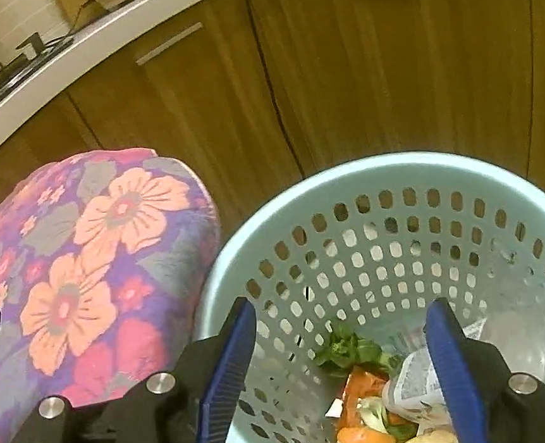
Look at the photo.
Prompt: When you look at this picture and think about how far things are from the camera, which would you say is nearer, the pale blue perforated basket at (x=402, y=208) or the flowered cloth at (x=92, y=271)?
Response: the flowered cloth

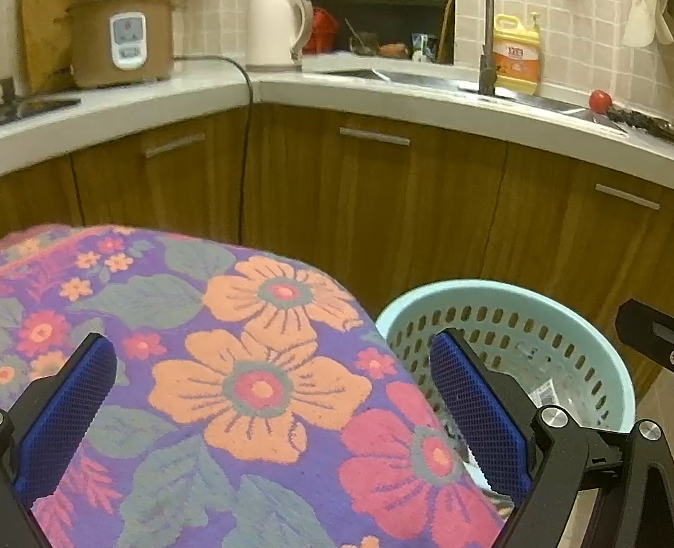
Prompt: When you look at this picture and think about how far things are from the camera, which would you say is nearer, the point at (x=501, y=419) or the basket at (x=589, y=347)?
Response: the point at (x=501, y=419)

